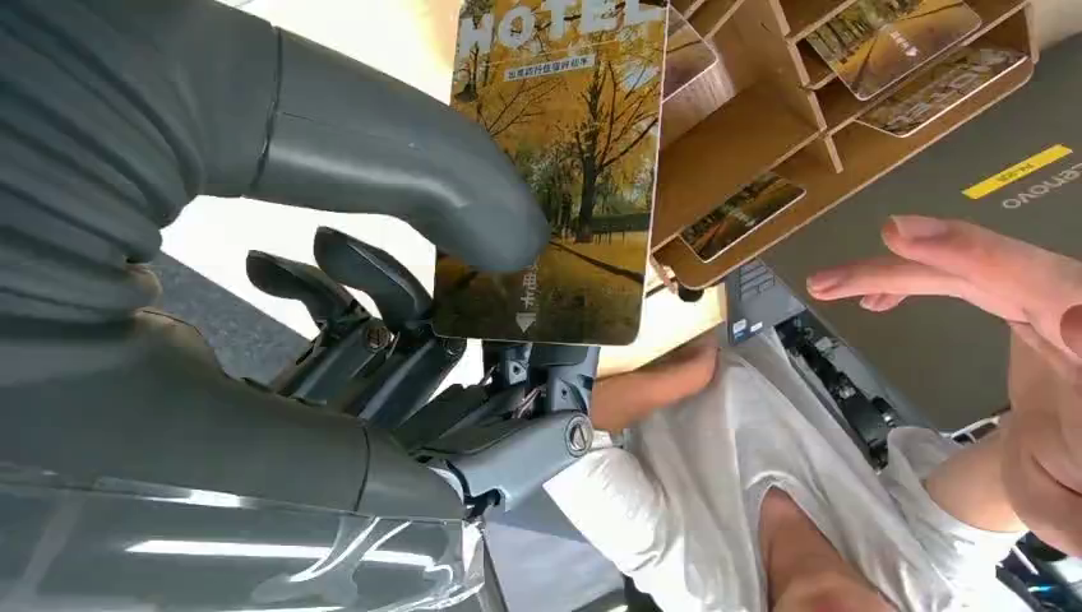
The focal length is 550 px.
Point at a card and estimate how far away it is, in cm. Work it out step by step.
Pixel: (761, 200)
Edge pixels: (692, 248), (789, 181)
Span in pixels = sqrt((789 - 692)^2 + (248 - 181)^2) = 118 px
Actual span: about 5.4 cm
Depth = focal length * actual span / span in pixels = 550 * 5.4 / 118 = 25.2 cm
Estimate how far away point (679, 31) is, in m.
0.229
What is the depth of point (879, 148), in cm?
27.8
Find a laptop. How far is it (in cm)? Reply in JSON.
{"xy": [929, 344], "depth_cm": 33.5}
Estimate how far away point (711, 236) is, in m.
0.267
